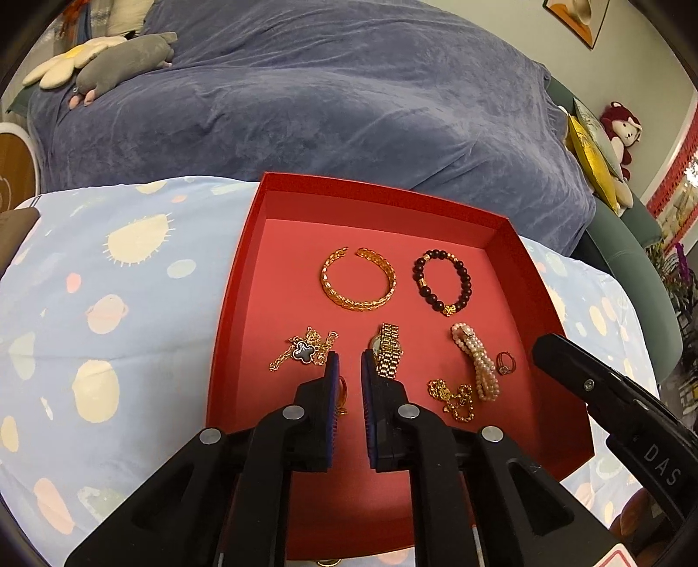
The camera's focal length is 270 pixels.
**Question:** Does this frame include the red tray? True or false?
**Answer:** true

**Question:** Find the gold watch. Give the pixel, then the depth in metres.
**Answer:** (388, 356), 0.17 m

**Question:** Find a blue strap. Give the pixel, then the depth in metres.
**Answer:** I don't see the blue strap anywhere in the frame.

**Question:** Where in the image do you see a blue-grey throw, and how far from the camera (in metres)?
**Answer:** (327, 100), 0.53 m

